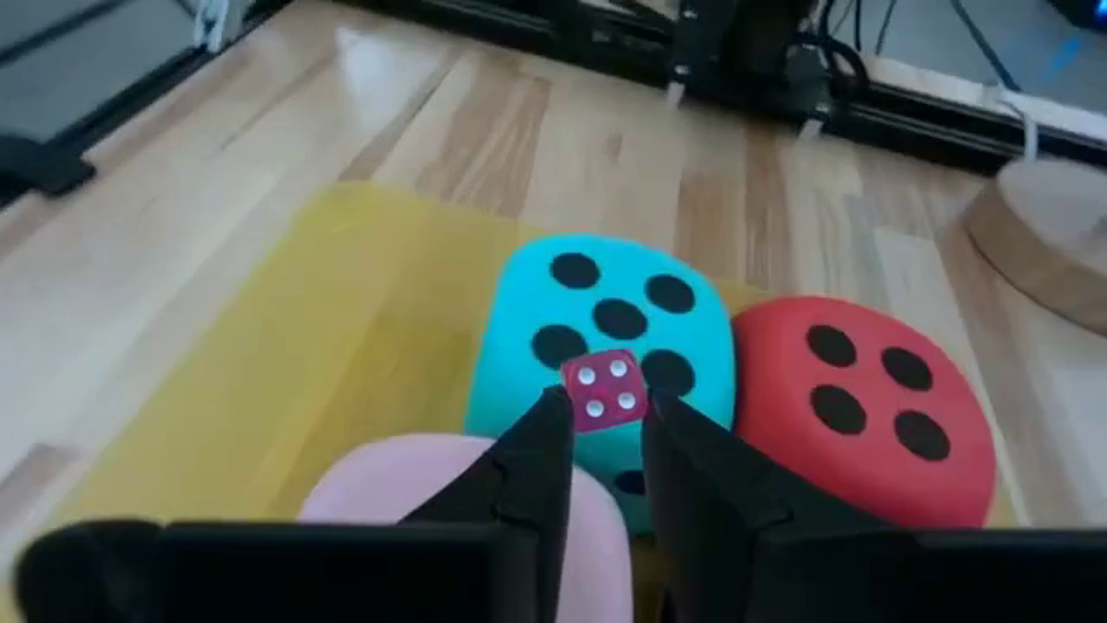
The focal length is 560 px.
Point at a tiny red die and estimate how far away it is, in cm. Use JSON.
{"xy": [604, 388], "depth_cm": 10.3}
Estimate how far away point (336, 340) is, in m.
0.248
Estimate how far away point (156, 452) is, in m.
0.207
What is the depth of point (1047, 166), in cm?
39.4
